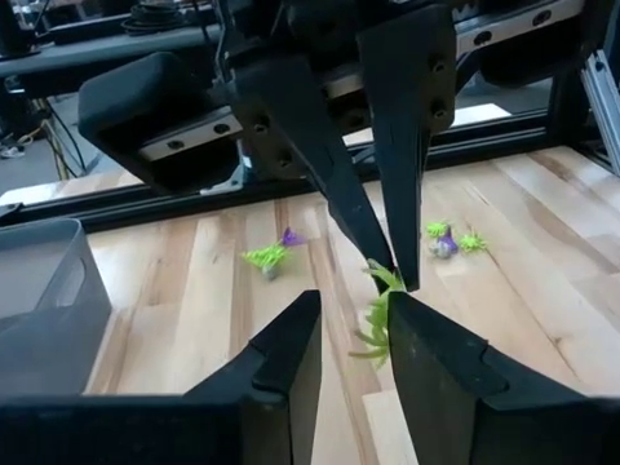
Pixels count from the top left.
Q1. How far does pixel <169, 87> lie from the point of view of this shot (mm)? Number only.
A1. 146

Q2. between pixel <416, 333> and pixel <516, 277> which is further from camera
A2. pixel <516, 277>

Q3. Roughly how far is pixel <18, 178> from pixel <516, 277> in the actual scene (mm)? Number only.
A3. 3562

